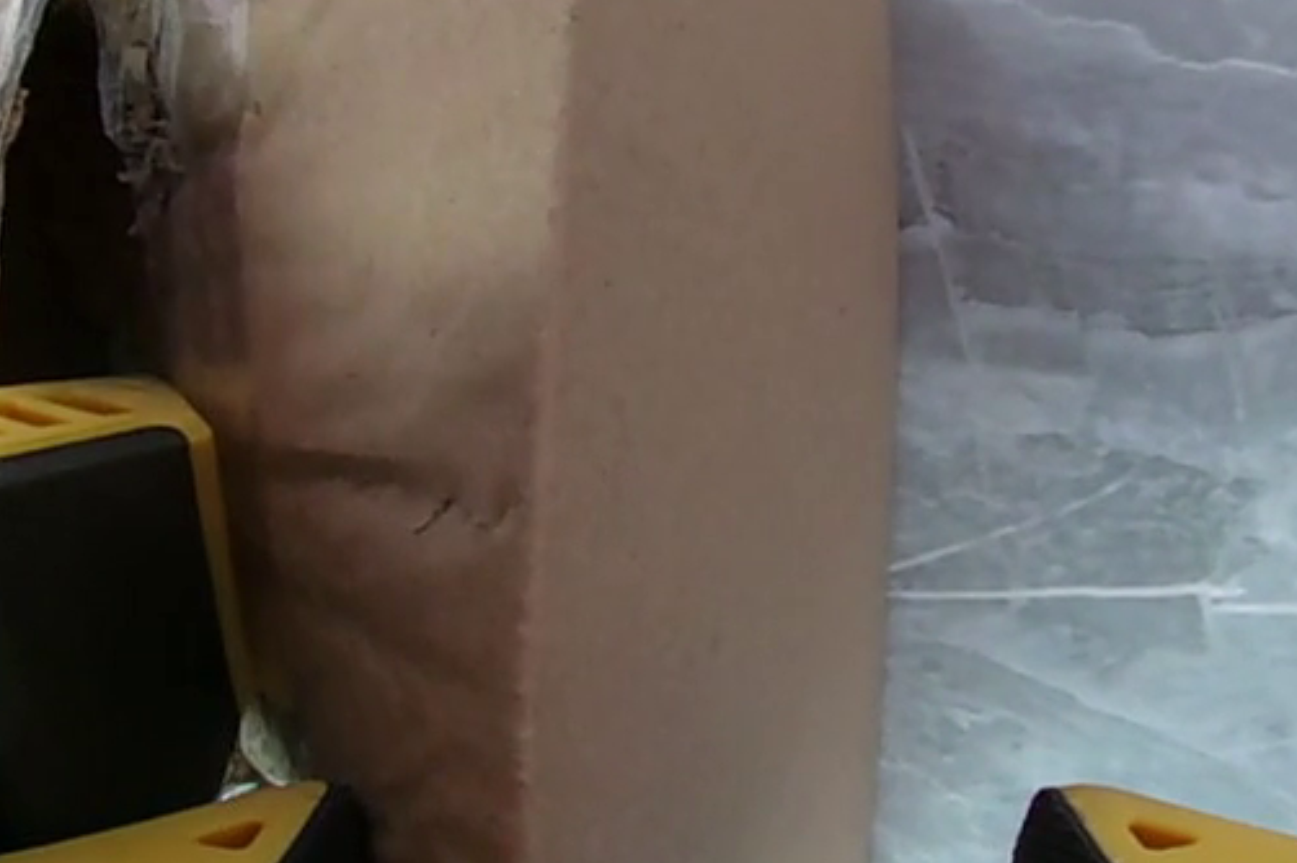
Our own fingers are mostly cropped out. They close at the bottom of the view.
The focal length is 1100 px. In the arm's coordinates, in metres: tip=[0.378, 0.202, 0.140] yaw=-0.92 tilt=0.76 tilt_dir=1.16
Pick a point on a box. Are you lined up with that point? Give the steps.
Box: at (484, 189)
Going straight down, the gripper lands at: (977, 643)
Error right in the image ≈ -0.009 m
Error up in the image ≈ 0.056 m
Image right, in the arm's axes = (cos(yaw), sin(yaw)) = (cos(-0.92), sin(-0.92)) = (0.606, -0.796)
Image up, in the arm's axes = (-sin(yaw), cos(yaw)) = (0.796, 0.606)
Move = error right × image right + error up × image up = -0.009 × (0.606, -0.796) + 0.056 × (0.796, 0.606) = (0.039, 0.041) m
Goal = tip + move = (0.378, 0.202) + (0.039, 0.041) = (0.417, 0.243) m
Distance to move = √(0.039² + 0.041²) = 0.057 m
Lined up (within 0.02 m)? 0.057 ≥ 0.02, so no
